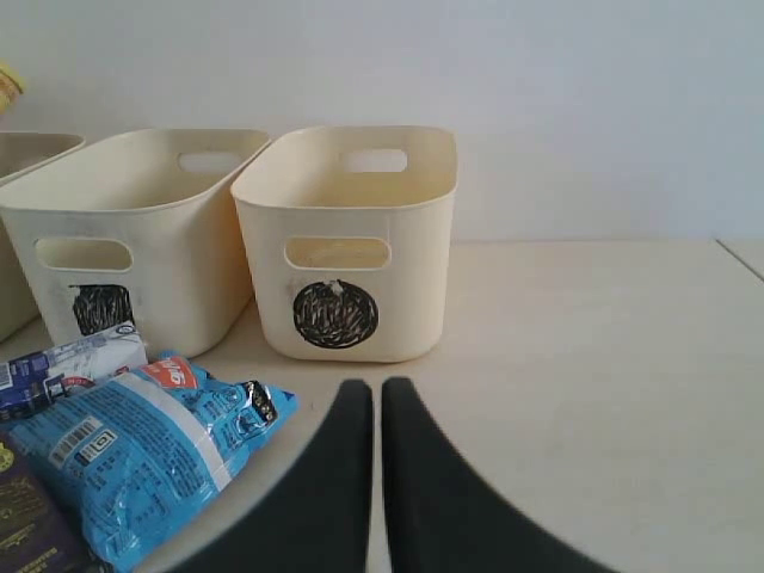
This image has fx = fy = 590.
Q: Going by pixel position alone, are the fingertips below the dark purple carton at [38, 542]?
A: No.
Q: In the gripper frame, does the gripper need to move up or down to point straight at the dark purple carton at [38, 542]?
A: Down.
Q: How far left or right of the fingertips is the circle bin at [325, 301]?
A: Left: 3.9 centimeters.
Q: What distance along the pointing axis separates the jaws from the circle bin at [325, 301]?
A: About 31.5 centimeters.
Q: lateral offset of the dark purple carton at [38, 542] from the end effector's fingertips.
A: Left: 17.0 centimeters.
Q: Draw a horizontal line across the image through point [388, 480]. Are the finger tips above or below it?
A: Above.
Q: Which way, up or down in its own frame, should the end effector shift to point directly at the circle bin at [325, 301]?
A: Down.
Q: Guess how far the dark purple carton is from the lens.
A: About 29.9 centimeters.
